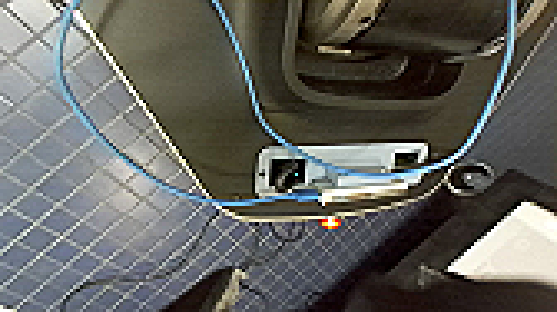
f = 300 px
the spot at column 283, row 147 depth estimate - 11.1 in.
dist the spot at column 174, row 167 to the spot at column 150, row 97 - 15.7 in.
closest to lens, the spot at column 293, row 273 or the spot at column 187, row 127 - The spot at column 187, row 127.
